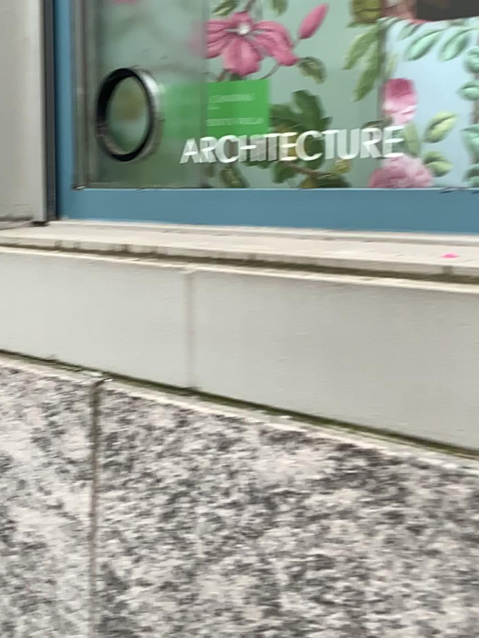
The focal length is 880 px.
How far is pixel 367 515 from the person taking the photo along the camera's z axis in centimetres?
81

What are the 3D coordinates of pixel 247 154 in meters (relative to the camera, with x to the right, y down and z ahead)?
(0.01, -0.22, 1.19)

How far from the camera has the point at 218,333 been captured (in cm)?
92

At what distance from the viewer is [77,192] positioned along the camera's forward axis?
1.32 m

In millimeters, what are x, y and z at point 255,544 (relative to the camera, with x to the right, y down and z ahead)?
(16, 224, 897)

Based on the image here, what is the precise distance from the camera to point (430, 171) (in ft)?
3.22

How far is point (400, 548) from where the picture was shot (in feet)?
2.57

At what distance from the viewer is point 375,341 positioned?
0.80 m

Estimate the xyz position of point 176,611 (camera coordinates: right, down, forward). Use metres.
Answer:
(-0.07, 0.32, 0.98)

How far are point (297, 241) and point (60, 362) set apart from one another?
0.36 m

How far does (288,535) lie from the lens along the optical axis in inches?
34.2

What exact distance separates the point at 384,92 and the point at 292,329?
35 cm

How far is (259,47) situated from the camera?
4.14 feet

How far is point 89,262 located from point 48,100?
38 cm

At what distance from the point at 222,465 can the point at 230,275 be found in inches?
7.7

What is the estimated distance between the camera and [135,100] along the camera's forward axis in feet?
4.33

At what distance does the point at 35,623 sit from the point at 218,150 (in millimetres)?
664
